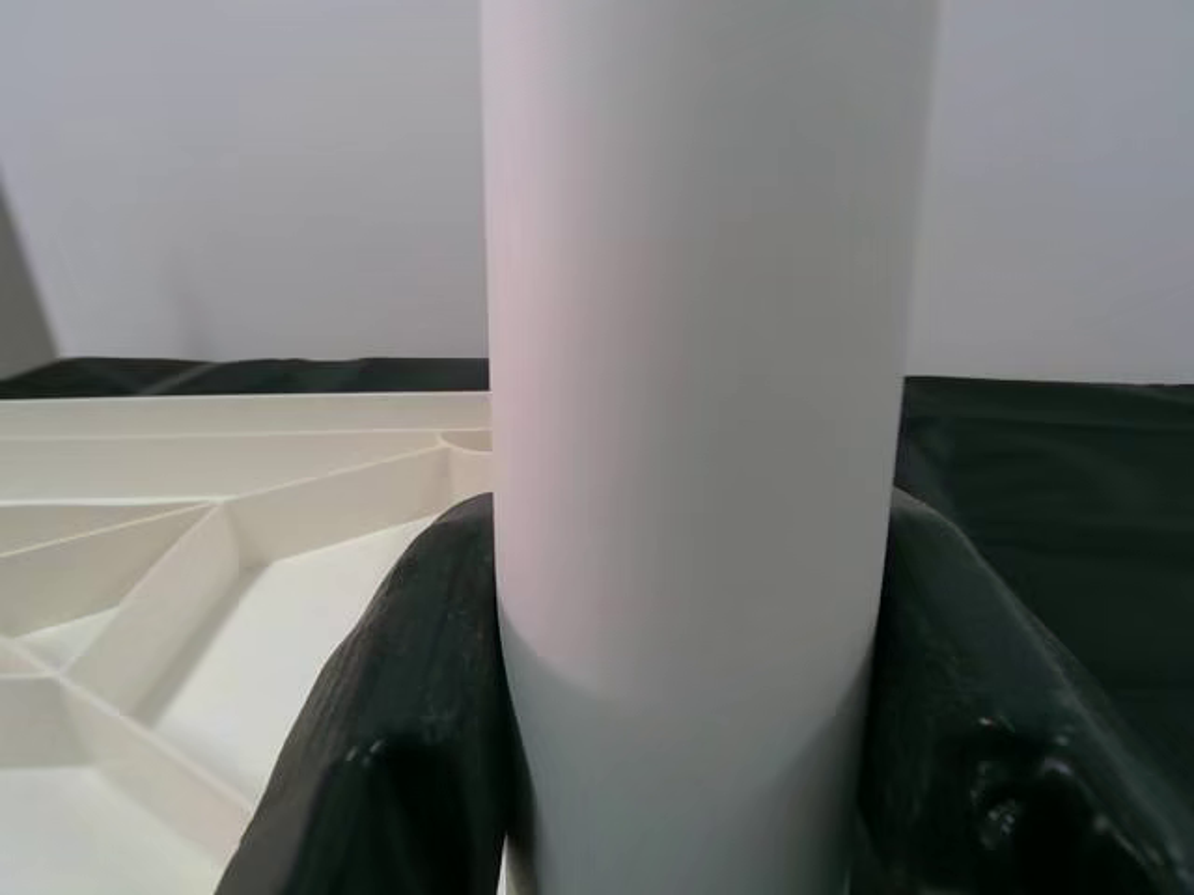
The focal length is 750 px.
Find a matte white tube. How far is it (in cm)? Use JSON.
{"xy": [702, 163], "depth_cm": 5.3}
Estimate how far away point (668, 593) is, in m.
0.057
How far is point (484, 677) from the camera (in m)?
0.061
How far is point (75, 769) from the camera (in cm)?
21.5
